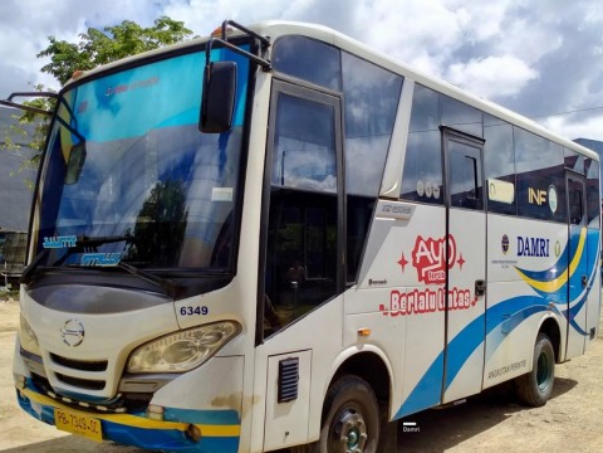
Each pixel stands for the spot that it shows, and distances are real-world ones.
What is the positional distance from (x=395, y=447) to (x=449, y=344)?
1.07 meters

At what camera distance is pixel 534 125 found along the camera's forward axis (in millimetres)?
7947

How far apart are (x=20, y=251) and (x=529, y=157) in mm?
18971

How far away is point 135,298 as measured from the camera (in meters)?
3.88

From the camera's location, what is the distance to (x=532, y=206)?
7.63 metres

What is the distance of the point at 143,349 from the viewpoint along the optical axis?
3.83m

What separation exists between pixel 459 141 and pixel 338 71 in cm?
195

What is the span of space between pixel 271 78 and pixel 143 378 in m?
1.94

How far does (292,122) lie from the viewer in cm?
425

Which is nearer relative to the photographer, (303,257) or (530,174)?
(303,257)

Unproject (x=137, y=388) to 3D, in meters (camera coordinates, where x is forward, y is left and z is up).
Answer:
(3.82, 0.95, -0.94)

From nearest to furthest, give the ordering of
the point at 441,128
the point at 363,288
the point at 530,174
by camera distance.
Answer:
the point at 363,288
the point at 441,128
the point at 530,174

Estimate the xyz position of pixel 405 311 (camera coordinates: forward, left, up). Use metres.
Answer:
(5.24, -0.81, -0.66)

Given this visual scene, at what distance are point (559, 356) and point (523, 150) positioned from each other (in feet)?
8.91

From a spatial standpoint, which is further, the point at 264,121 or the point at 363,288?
the point at 363,288

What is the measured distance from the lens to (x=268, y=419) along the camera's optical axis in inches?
154

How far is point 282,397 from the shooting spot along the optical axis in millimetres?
4007

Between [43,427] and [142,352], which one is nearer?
[142,352]

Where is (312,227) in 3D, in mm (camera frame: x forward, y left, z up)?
(4327, -68, -4)

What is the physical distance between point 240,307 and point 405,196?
6.72 ft

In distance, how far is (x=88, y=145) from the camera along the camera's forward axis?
4631 millimetres

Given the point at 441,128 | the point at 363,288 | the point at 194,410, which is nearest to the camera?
the point at 194,410

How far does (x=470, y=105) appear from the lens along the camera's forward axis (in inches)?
256
